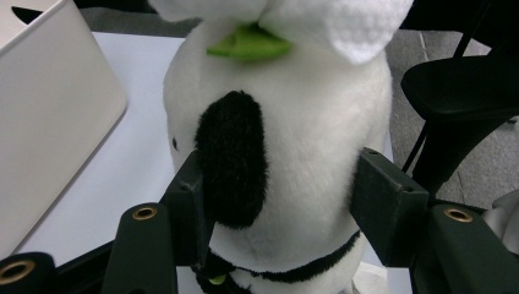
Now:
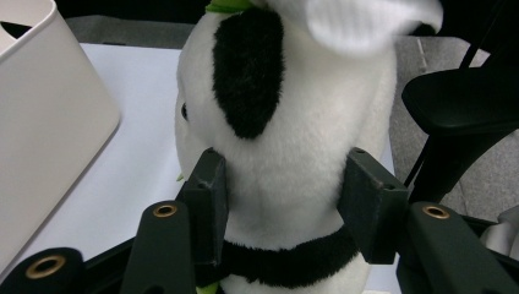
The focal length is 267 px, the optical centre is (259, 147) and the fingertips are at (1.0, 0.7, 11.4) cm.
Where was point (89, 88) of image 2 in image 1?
[99, 76]
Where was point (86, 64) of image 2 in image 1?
[97, 53]
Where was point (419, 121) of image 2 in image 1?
[417, 108]
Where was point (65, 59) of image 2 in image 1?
[76, 46]
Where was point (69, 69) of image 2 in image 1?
[79, 56]
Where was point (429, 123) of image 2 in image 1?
[426, 109]
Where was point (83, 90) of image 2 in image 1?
[93, 77]
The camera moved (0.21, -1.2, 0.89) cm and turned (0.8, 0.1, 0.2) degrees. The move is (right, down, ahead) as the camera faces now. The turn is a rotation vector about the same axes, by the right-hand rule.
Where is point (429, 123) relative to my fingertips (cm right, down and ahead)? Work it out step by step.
Same point in image 1: (426, 109)
Lens distortion: small, but there's too little parallax to triangulate reliably
Depth by eye ≈ 29.7 cm
Right of the camera ≈ 19.1 cm
Down from the camera ≈ -2.7 cm
From the fingertips = (right, down, depth) - fingertips = (19.1, -2.7, 29.7) - (1.0, 0.7, 11.4) = (18.1, -3.4, 18.3) cm
Would the fingertips close on that exact spot? no
